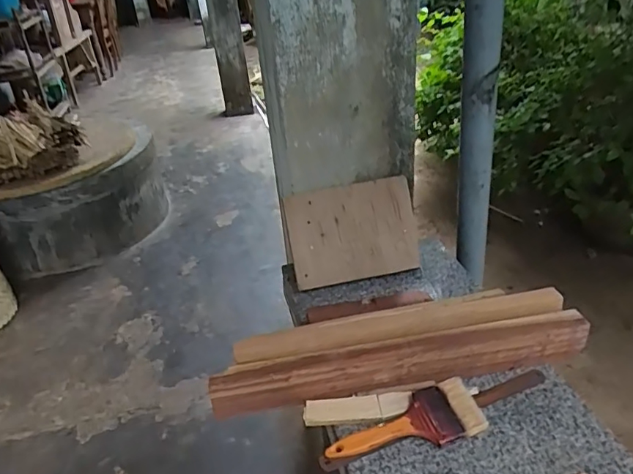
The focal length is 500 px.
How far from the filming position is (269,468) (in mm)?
1245

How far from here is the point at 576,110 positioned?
2227 millimetres

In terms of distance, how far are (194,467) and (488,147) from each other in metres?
1.05

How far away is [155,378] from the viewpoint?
151.7 centimetres

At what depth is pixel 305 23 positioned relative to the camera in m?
0.73

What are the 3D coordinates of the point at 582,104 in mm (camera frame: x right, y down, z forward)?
(1158, -578, 2228)

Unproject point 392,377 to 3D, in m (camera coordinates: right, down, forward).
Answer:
(0.095, 0.177, 0.633)

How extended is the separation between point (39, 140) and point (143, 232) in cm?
54.8

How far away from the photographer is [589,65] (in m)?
2.22

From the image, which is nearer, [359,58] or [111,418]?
[359,58]

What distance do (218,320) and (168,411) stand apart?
0.42 metres

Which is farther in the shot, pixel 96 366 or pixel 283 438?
pixel 96 366

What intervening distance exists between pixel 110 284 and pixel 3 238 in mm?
456

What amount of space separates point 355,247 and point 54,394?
1.16 metres

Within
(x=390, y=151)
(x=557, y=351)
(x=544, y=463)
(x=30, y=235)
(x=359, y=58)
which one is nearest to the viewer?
(x=544, y=463)

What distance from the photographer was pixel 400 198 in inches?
33.48

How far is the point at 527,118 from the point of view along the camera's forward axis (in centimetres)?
235.3

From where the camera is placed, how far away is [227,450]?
1.30 metres

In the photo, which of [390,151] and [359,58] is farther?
[390,151]

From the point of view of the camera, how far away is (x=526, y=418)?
1.965 ft

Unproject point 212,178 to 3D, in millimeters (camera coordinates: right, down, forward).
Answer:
(-591, -334, 2791)

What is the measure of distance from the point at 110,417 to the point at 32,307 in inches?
25.68

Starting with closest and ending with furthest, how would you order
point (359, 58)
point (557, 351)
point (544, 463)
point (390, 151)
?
point (544, 463)
point (557, 351)
point (359, 58)
point (390, 151)
